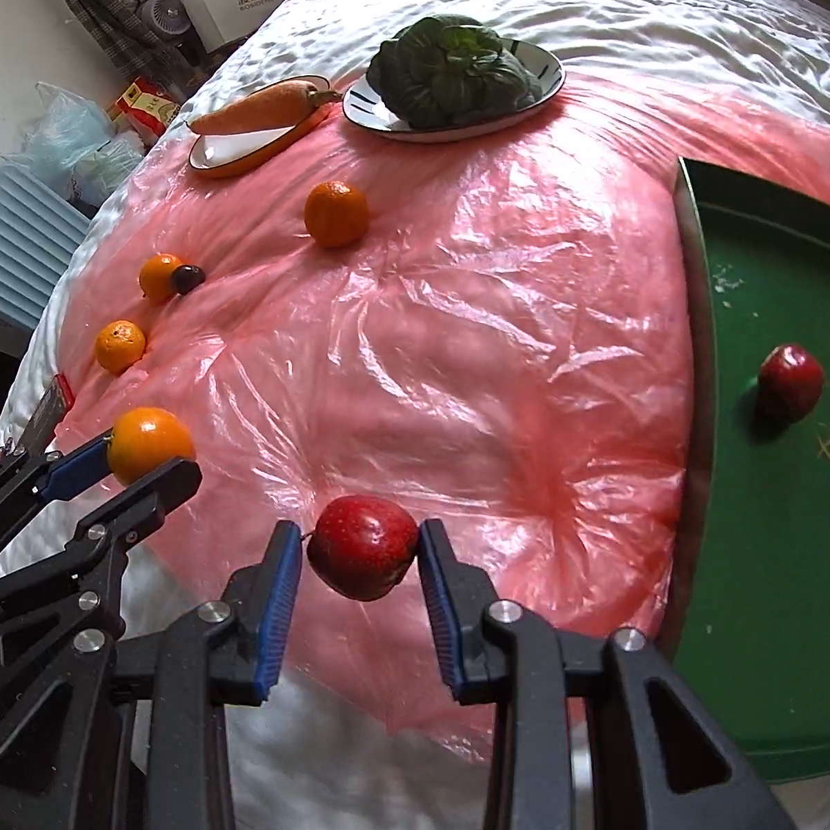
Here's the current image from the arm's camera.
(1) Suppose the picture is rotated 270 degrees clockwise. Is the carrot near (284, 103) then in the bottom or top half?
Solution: Bottom
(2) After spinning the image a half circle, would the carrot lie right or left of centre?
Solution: Right
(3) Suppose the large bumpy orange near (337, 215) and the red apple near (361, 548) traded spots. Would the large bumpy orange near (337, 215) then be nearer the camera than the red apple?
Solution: Yes
